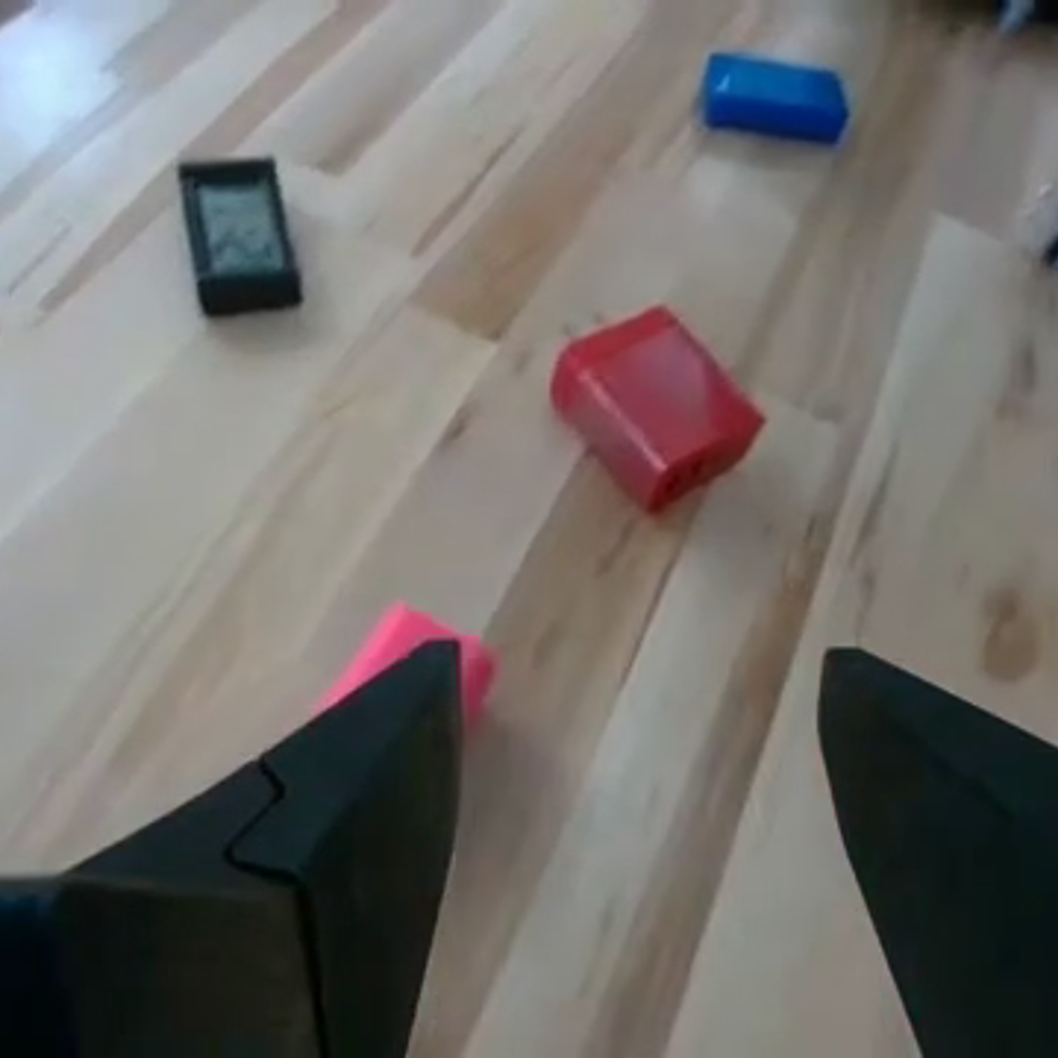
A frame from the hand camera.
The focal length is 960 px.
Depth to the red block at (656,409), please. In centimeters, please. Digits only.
30.5
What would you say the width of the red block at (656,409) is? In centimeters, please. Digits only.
6.2
